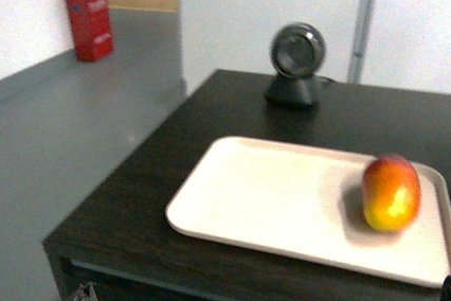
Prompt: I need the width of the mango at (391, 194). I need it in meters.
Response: My estimate is 0.059 m.

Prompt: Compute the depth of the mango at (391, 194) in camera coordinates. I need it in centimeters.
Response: The depth is 43.4 cm.

